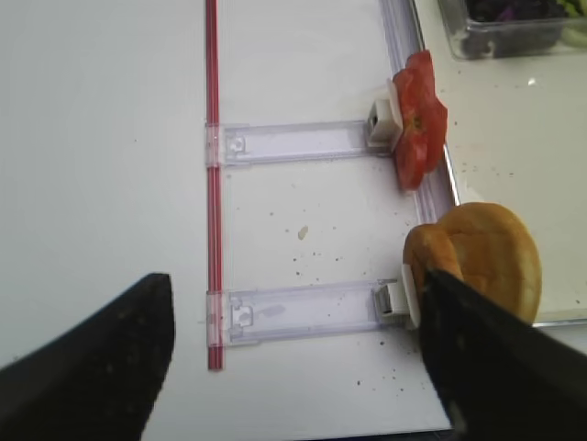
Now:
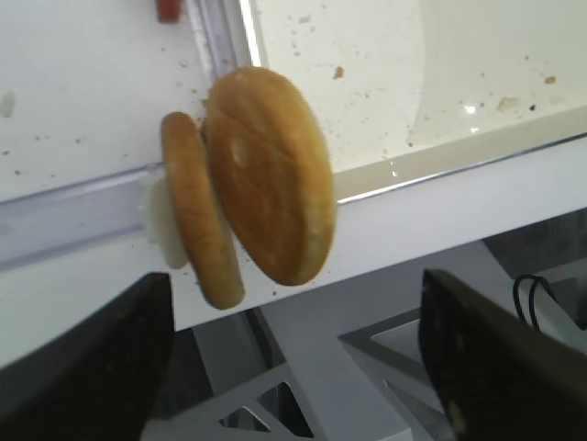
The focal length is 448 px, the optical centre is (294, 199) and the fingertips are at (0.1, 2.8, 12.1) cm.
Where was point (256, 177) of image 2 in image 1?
[475, 265]
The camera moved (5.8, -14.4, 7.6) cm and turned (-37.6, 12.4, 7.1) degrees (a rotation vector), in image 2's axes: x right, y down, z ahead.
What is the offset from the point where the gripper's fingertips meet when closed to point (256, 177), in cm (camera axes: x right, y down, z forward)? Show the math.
Match in image 1: (475, 265)
Lens distortion: small
Corrected for the turn = (475, 265) rotated by (37.6, -12.4, -7.1) degrees = (372, -66)
Shift in y = -66 - 177 = -243 px
Pixels from centre = -66 - 199 = -265 px
Depth = (focal length × move down - pixels from centre × move ahead) / shift = (448 × (-14.4) - (-265) × 7.6) / (-243) = (-6451.2 - (-2014)) / (-243) = -4437.2 / (-243) = 18.3 cm
Right of the camera = (x - centre x) × depth / focal length = (256 - 294) × 18.3 / 448 = -1.6 cm
Down from the camera = (y - centre y) × depth / focal length = (177 - 199) × 18.3 / 448 = -0.9 cm
Offset = (right, down, depth) - fingertips = (-1.6, -0.9, 18.3) - (0.1, 2.8, 12.1) = (-1.7, -3.7, 6.2) cm
Between the fingers? no
